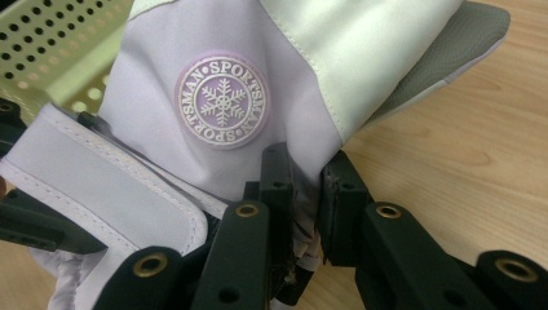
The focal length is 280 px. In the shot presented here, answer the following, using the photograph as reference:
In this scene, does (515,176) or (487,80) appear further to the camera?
(487,80)

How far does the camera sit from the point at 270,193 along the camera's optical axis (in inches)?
2.99

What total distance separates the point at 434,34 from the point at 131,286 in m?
0.104

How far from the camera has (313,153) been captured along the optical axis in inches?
3.67

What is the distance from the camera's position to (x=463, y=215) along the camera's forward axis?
179 mm

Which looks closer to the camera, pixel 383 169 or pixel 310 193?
pixel 310 193

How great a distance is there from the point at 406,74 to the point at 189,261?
0.278 feet

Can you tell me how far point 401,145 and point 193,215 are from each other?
17.5 cm

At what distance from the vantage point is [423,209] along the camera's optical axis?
18.6 cm

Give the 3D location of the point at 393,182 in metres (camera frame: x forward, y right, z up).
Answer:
(0.199, 0.085, -0.020)

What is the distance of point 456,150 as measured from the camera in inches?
7.85

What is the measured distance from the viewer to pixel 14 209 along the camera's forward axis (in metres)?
0.089

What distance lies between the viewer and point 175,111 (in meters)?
0.089

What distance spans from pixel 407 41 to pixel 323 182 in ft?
0.163

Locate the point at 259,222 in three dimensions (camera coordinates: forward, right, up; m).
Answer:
(0.067, -0.003, -0.016)

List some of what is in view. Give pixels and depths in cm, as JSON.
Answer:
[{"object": "round snowflake badge", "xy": [222, 100], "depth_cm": 8.8}]

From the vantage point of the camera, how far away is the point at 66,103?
0.340m

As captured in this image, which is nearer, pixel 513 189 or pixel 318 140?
pixel 318 140
